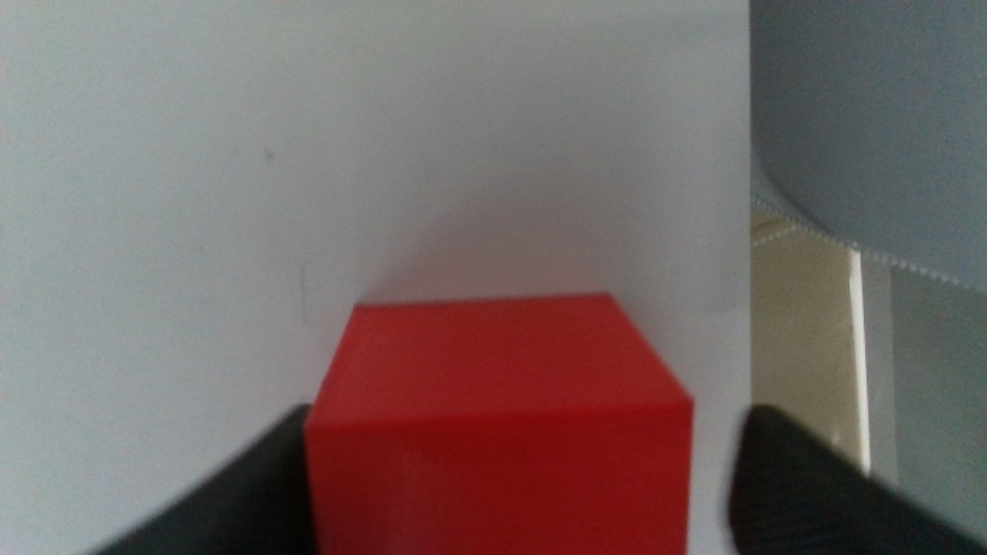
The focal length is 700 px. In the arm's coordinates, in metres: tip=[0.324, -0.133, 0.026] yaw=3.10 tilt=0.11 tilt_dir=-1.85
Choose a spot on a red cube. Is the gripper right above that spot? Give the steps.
Red cube: pixel (497, 424)
Going straight down, the gripper lands at: (532, 462)
Offset right in the picture: about -0.007 m
Offset up in the picture: about 0.018 m
Picture right, in the arm's axes = (cos(yaw), sin(yaw)) = (cos(3.10), sin(3.10)) = (-0.999, 0.042)
Picture up, in the arm's axes = (-sin(yaw), cos(yaw)) = (-0.042, -0.999)
Move = offset right * picture right + offset up * picture up = -0.007 * (-0.999, 0.042) + 0.018 * (-0.042, -0.999) = (0.006, -0.018) m
New position = tip + move = (0.324, -0.133) + (0.006, -0.018) = (0.330, -0.151) m
Length of the move = sqrt(0.006^2 + (-0.018)^2) = 0.019 m
Lined up (within 0.02 m)? 0.019 < 0.02, so yes
